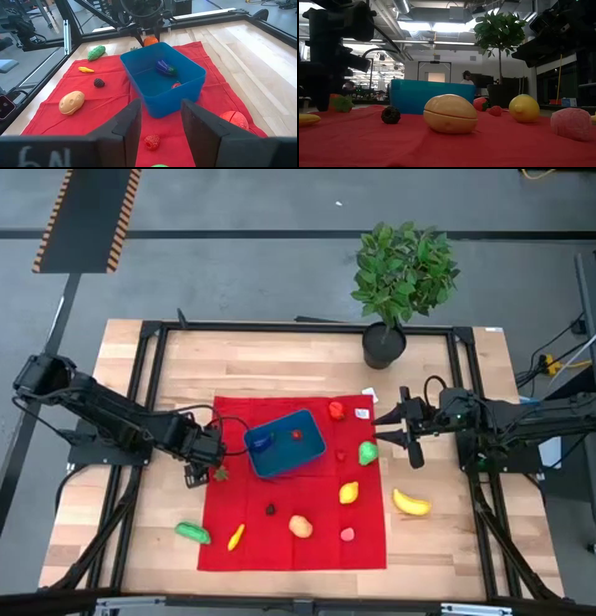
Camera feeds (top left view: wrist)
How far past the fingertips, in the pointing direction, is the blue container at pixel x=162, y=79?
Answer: 27.3cm along the approach axis.
